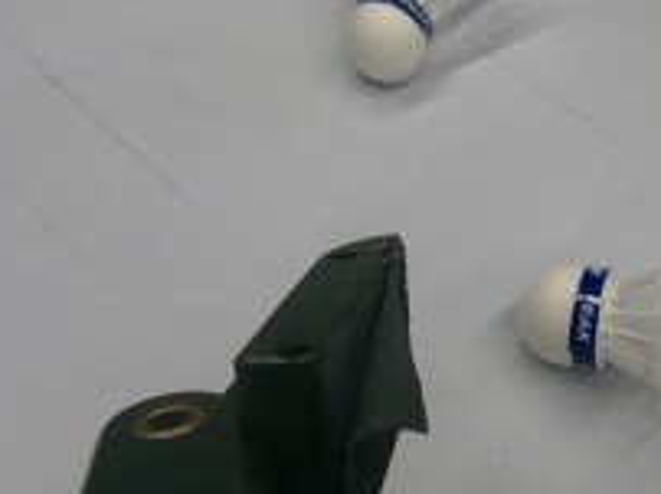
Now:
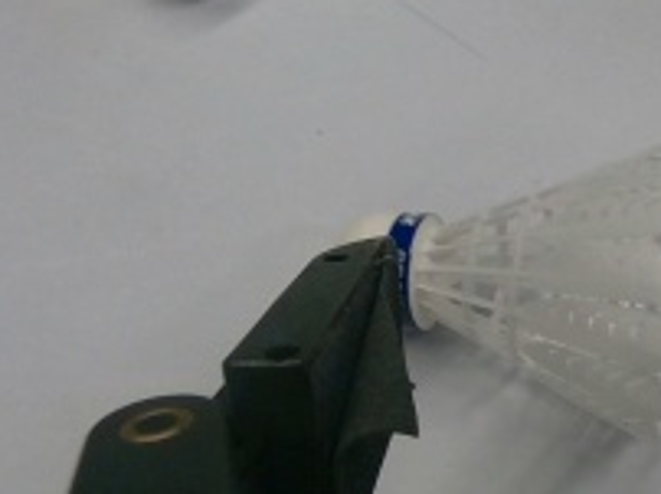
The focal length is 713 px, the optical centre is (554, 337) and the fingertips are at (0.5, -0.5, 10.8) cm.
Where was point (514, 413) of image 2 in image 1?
out of view
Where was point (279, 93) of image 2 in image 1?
[460, 168]
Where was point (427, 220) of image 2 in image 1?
[610, 273]
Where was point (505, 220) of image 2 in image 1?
out of view
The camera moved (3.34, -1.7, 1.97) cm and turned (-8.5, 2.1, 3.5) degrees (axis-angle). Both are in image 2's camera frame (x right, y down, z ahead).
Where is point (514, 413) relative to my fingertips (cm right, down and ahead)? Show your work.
In image 1: out of view, so can't triangulate
Depth ~ 16.5 cm
Right of the camera = (x - centre x) * depth / focal length = (514 - 554) * 16.5 / 713 = -0.9 cm
Down from the camera = (y - centre y) * depth / focal length = (413 - 337) * 16.5 / 713 = 1.8 cm
From the fingertips = (right, down, depth) - fingertips = (-0.9, 1.8, 16.5) - (0.5, -0.5, 10.8) = (-1.4, 2.3, 5.7) cm
Is that point where the fingertips would close? no
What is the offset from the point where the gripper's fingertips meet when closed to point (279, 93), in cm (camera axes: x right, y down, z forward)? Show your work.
In image 1: (460, 168)
Lens distortion: small
Corrected for the turn = (460, 168) rotated by (8.5, -2.1, -3.5) degrees = (414, 57)
Disparity in x = 414 - 279 = 135 px
Pixels from centre = 414 - 554 = -140 px
Depth = (focal length * move right - pixels from centre * move ahead) / disparity = (713 * 3.34 - (-140) * 1.97) / 135 = (2381.42 - (-275.8)) / 135 = 2657.22 / 135 = 19.7 cm
Right of the camera = (x - centre x) * depth / focal length = (279 - 554) * 19.7 / 713 = -7.6 cm
Down from the camera = (y - centre y) * depth / focal length = (93 - 337) * 19.7 / 713 = -6.7 cm
From the fingertips = (right, down, depth) - fingertips = (-7.6, -6.7, 19.7) - (0.5, -0.5, 10.8) = (-8.1, -6.2, 8.9) cm
Is that point where the fingertips would close? no
